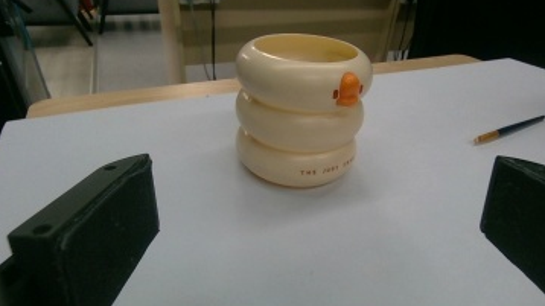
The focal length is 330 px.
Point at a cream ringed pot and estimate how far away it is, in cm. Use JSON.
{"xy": [302, 105], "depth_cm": 22.3}
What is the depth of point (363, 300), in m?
0.189
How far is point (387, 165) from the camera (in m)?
0.308
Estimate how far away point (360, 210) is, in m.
0.253
